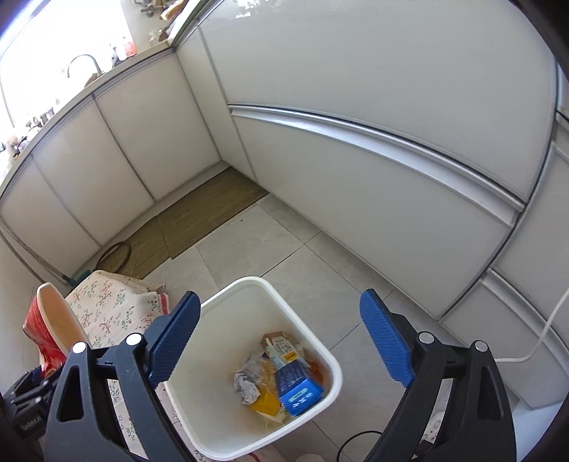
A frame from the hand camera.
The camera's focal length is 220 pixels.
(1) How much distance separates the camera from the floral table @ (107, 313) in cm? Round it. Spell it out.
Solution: thirty-five centimetres
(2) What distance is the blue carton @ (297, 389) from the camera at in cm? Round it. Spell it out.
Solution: twenty-seven centimetres
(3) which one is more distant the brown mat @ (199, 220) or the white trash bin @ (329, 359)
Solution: the brown mat
